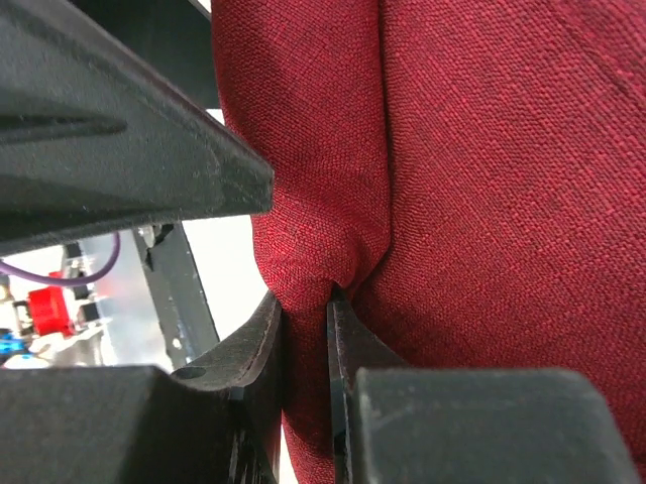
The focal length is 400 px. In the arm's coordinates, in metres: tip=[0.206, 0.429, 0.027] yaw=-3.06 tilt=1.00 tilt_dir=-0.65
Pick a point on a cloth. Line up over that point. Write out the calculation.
Cloth: at (454, 143)
Going straight down, the gripper lands at: (325, 291)
Gap right in the image: about 0.051 m
Gap up in the image: about 0.056 m
Image right, in the arm's axes = (cos(yaw), sin(yaw)) = (cos(-3.06), sin(-3.06)) = (-0.997, -0.082)
Image up, in the arm's axes = (-sin(yaw), cos(yaw)) = (0.082, -0.997)
Move = gap right * image right + gap up * image up = 0.051 * (-0.997, -0.082) + 0.056 * (0.082, -0.997) = (-0.046, -0.060) m
Goal = tip + move = (0.206, 0.429) + (-0.046, -0.060) = (0.160, 0.369) m
Length of the move = sqrt((-0.046)^2 + (-0.060)^2) = 0.076 m
Lined up to begin with (within 0.02 m)? 0.076 >= 0.02, so no
